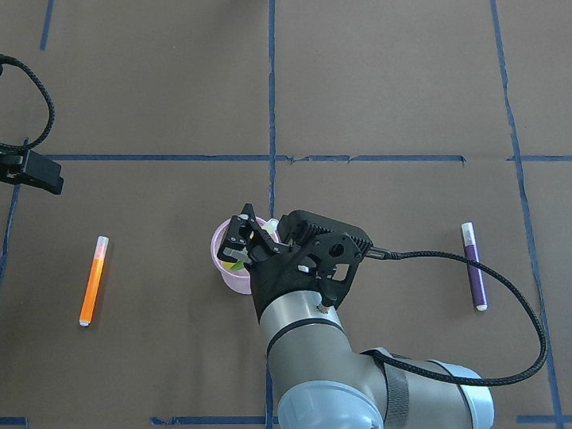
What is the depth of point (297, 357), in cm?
46.0
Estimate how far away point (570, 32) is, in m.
0.987
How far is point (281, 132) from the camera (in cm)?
91.2
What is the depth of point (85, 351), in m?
0.790
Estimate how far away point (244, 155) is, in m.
0.898
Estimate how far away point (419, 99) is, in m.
0.939
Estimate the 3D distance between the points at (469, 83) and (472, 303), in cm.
38.5
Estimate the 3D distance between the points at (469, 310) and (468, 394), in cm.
35.3
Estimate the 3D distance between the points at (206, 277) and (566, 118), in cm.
64.9
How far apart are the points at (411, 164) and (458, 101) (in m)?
0.150
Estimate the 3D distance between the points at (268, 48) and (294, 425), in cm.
72.0
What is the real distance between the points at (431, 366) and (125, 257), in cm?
50.7
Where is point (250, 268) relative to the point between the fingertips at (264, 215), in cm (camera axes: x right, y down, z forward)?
-1.0, 5.7, -10.9
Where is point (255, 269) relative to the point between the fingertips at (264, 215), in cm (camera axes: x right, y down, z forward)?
-0.5, 5.7, -12.0
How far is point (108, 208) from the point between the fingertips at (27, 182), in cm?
17.9
